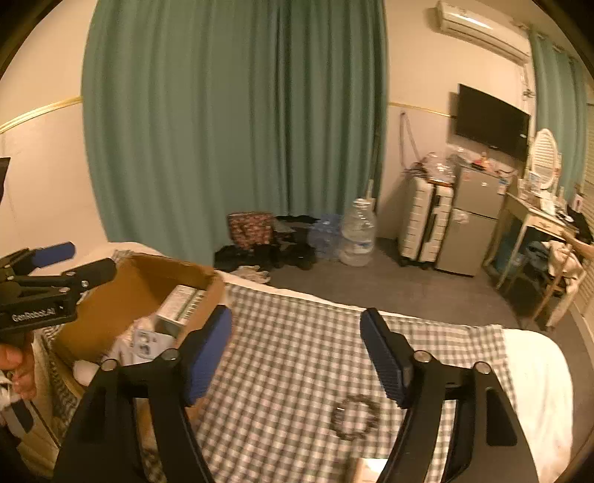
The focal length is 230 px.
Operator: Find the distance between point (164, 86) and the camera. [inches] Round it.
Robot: 27 inches.
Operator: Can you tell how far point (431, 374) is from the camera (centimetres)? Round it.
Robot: 6 centimetres.
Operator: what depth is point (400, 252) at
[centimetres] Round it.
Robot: 154 centimetres.
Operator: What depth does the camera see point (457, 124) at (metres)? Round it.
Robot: 1.15 metres.
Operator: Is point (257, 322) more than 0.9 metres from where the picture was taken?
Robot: No.
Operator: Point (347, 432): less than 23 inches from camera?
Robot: Yes.
